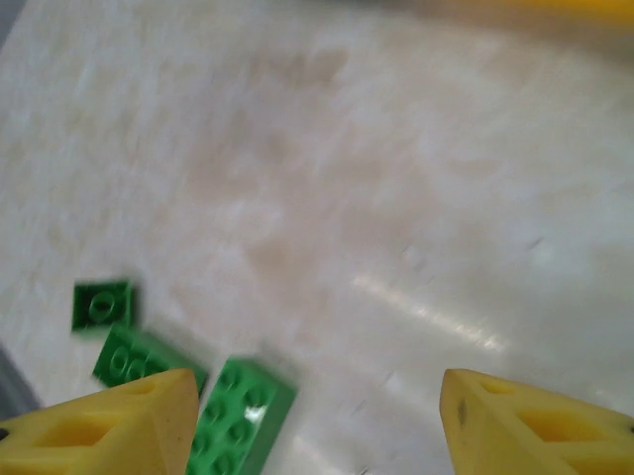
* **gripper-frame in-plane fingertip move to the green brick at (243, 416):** Left: 0.033 m, then down: 0.072 m.
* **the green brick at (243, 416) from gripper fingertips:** 0.095 m.
